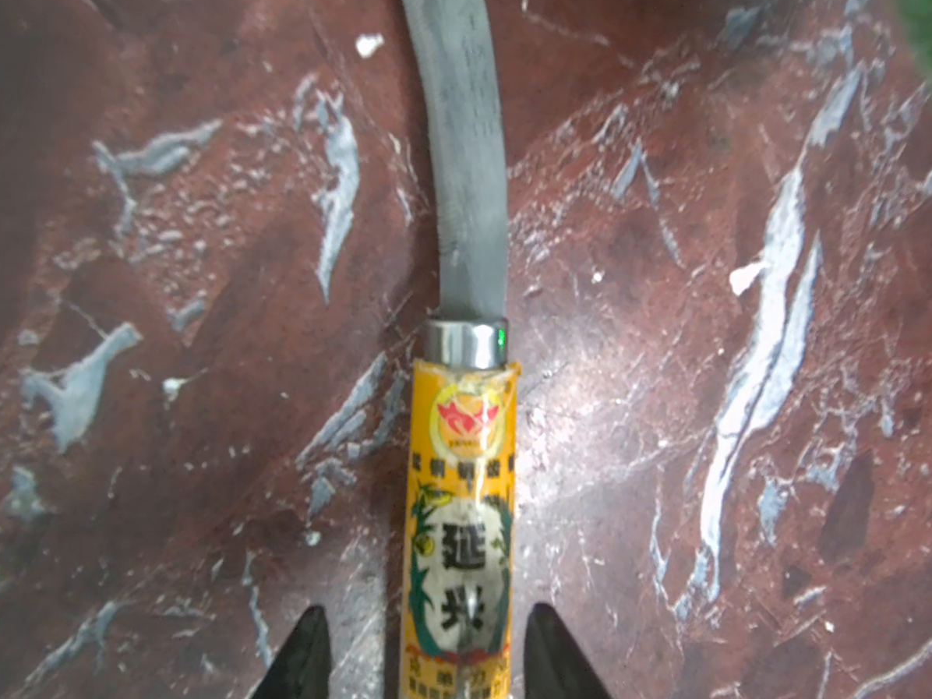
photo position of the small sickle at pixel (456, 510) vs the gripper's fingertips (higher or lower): higher
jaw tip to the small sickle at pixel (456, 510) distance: 0.8 inches
